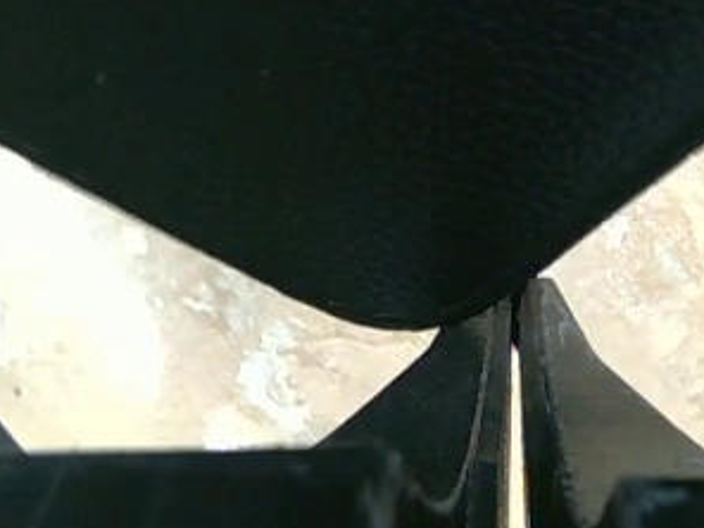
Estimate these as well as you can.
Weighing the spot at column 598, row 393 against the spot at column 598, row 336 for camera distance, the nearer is the spot at column 598, row 393.
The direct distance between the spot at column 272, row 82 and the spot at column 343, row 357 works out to 273 millimetres.
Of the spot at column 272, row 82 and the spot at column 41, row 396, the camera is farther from the spot at column 41, row 396.
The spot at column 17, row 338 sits 349 millimetres from the camera.
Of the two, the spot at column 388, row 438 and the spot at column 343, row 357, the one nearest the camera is the spot at column 388, row 438.
